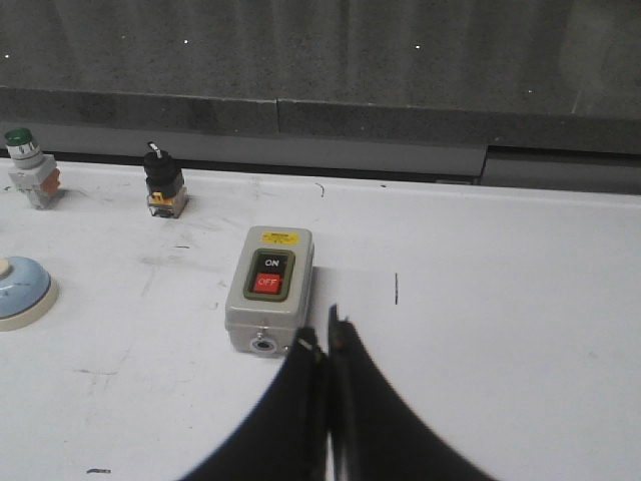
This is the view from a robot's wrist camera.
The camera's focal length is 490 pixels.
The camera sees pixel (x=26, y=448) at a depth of 32.8 centimeters.
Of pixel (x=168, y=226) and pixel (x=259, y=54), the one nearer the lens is pixel (x=168, y=226).
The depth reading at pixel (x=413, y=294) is 43.4 centimeters.
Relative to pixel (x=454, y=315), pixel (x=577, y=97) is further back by 9.4 centimeters.
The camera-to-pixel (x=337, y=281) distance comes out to 44.7 centimeters.
